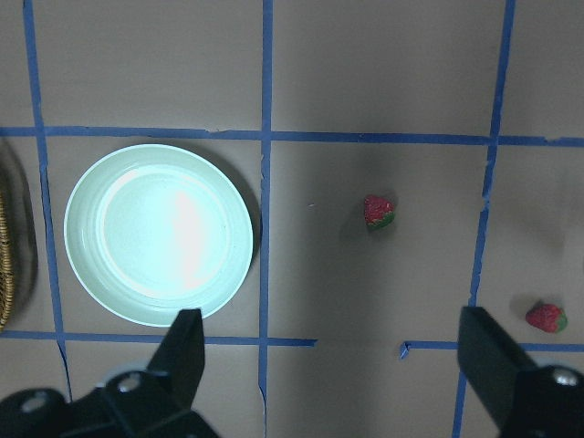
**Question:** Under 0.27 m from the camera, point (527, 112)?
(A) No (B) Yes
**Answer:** A

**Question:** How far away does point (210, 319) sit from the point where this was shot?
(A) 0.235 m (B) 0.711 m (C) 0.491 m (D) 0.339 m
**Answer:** C

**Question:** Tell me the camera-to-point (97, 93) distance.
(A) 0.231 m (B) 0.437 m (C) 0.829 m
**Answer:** B

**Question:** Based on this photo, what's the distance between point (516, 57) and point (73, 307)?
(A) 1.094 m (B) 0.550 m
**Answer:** B

